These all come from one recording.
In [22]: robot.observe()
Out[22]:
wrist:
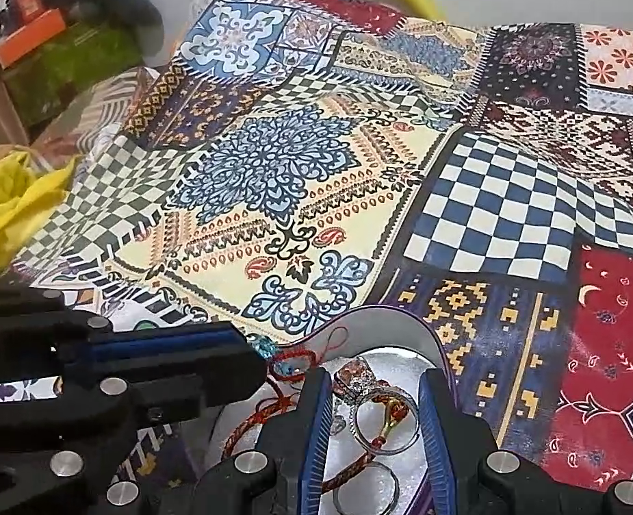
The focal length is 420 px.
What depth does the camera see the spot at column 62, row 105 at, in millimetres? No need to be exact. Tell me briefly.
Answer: 1091 millimeters, roughly.
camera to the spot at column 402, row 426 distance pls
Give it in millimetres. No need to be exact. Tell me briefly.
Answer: Maybe 128 millimeters.
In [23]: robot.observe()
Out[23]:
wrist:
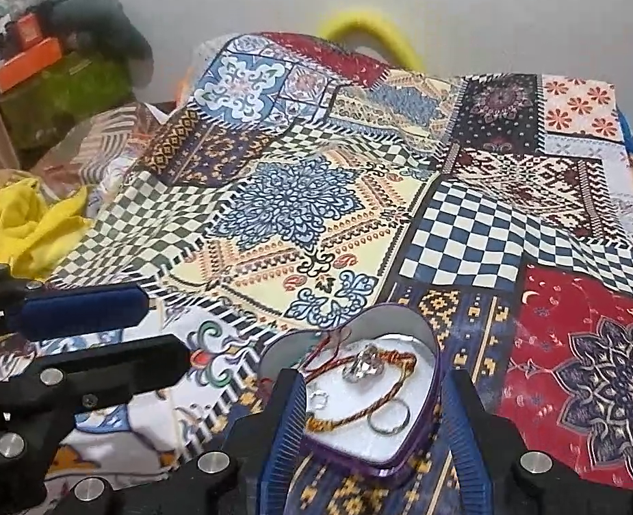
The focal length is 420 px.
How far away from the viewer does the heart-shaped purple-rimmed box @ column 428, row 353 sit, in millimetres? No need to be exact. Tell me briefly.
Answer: Depth: 217 millimeters.
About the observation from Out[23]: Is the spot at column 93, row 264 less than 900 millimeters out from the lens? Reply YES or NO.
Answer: YES.
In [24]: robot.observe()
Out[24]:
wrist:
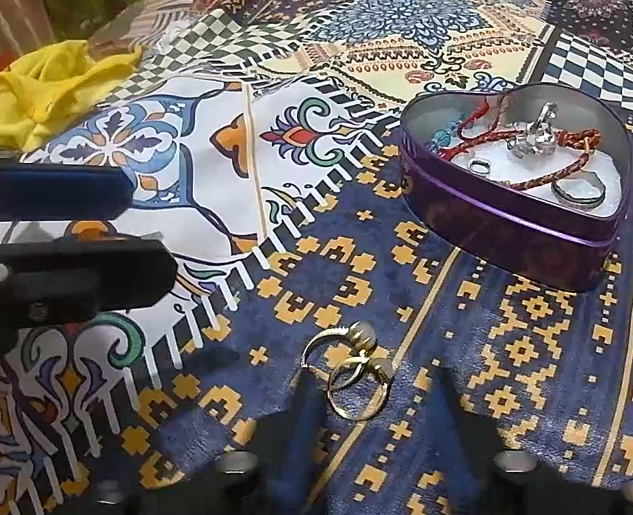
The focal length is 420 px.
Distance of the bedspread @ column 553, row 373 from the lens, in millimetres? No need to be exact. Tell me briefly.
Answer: Looks like 110 millimeters.
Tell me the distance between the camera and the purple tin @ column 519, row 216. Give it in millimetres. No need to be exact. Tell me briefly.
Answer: 126 millimeters or so.
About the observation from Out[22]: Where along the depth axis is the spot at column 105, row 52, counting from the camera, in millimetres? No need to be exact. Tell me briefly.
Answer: Estimated at 1371 millimeters.
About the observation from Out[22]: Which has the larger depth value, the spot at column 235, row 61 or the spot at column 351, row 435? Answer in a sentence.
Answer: That's the spot at column 235, row 61.
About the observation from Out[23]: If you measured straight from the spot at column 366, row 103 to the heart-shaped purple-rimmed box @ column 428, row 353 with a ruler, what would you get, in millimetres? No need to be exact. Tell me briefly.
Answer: Around 445 millimeters, point to point.
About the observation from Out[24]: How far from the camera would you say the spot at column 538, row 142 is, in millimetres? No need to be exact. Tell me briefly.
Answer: About 158 millimeters from the camera.
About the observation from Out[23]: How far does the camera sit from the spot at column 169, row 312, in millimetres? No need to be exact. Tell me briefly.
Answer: 299 millimeters.
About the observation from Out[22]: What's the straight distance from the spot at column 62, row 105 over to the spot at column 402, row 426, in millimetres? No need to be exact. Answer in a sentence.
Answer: I get 1378 millimeters.
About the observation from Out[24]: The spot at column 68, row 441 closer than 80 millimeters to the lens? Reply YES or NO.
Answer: NO.
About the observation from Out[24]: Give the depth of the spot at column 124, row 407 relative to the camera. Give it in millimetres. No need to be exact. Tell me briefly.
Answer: Looks like 116 millimeters.
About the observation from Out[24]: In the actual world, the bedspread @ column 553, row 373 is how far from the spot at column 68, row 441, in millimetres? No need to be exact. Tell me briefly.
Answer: Close to 151 millimeters.
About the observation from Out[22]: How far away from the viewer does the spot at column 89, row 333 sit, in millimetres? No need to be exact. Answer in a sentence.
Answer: It's roughly 117 millimeters from the lens.
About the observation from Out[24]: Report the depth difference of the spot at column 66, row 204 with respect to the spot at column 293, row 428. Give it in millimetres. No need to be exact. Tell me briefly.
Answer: 27 millimeters behind.
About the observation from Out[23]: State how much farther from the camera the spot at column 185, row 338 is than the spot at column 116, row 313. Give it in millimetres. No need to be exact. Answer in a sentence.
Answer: I'd say 122 millimeters.
